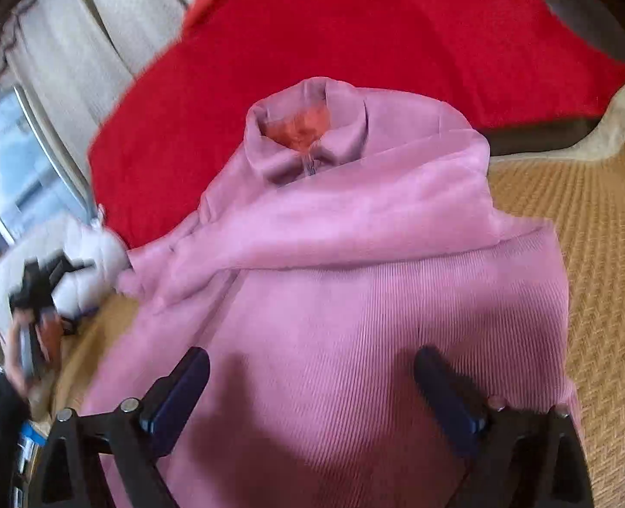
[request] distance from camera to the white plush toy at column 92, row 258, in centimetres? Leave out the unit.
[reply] 47.8
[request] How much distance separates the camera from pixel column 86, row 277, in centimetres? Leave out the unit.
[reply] 45.2
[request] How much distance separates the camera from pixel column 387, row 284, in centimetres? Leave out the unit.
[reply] 14.5
